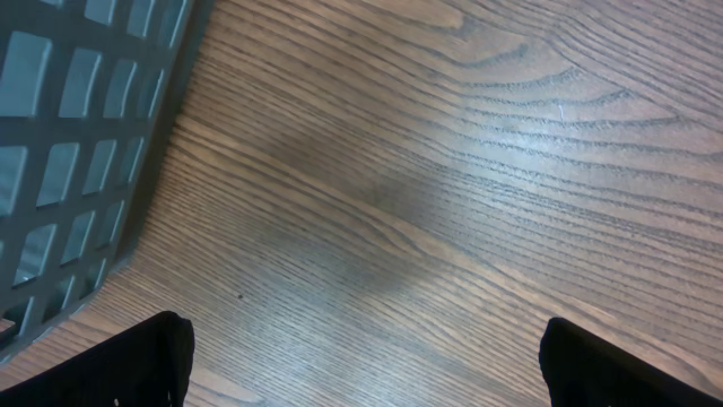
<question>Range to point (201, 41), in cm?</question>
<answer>Its depth is about 22.2 cm.</answer>
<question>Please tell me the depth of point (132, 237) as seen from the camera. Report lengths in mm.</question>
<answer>That's 237 mm.</answer>
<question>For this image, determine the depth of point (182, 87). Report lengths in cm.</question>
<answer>22.2 cm or so.</answer>
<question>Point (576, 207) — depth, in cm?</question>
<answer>I'd estimate 21.8 cm.</answer>
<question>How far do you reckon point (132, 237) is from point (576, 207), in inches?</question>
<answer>approx 11.0 in</answer>
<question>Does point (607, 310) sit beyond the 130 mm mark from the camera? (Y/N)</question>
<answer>Y</answer>
